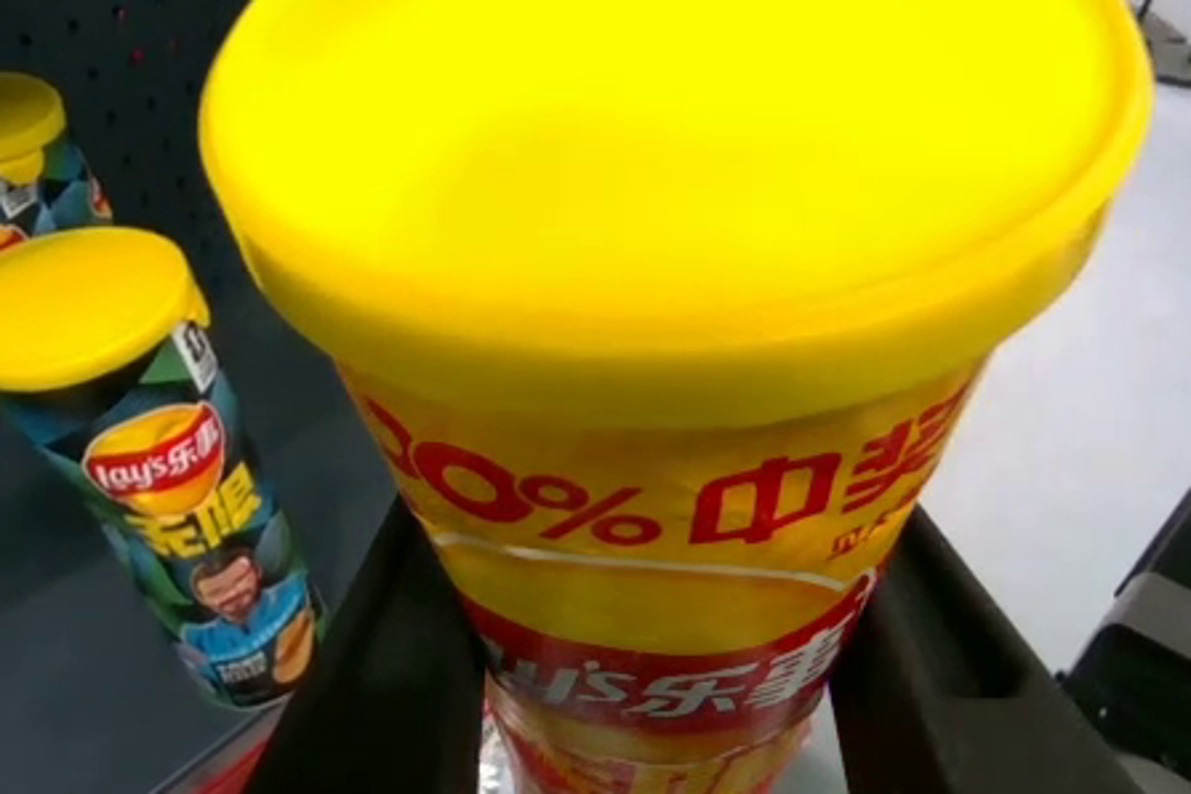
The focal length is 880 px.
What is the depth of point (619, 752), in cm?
9.6
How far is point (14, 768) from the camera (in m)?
0.372
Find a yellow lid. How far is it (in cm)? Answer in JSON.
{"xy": [624, 198], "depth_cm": 5.0}
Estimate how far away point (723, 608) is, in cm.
6.9
